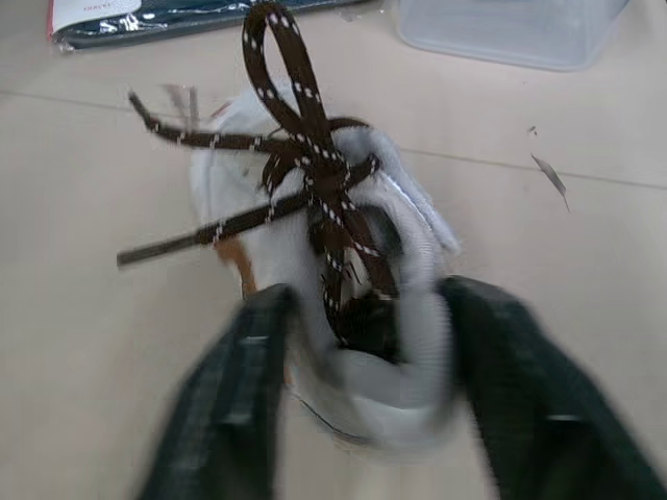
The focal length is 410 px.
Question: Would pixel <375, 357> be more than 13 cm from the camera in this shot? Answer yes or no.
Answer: no

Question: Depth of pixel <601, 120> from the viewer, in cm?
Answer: Somewhere near 20.3 cm.

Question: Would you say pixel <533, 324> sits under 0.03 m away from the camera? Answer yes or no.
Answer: no

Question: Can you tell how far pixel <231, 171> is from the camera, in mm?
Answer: It's about 130 mm away.

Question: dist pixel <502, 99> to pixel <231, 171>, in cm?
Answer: About 16.2 cm.

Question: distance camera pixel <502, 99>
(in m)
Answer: Depth: 0.217 m.

